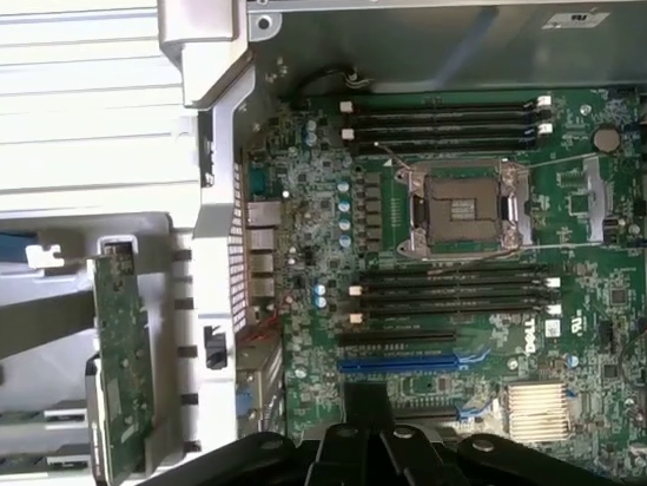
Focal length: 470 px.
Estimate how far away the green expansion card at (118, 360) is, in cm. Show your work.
Physical span ≈ 16.2 cm
Edge pixels: (113, 245), (124, 478)
Span in pixels = √((124 − 113)² + (478 − 245)²) = 233 px
Depth = focal length × physical span ÷ span in pixels = 470 × 16.2 ÷ 233 = 32.7 cm
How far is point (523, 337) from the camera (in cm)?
35.9
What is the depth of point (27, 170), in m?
0.381
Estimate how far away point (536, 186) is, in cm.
35.5
